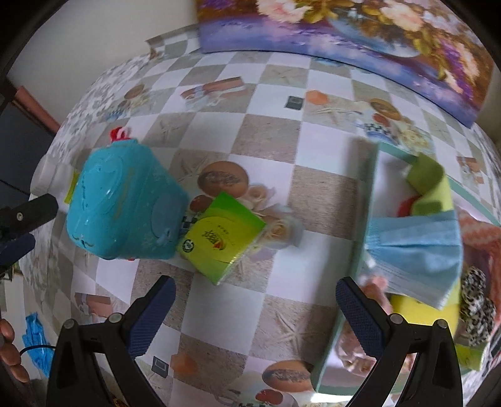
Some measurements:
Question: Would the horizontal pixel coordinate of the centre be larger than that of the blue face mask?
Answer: no

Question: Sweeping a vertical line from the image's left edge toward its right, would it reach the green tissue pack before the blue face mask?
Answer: yes

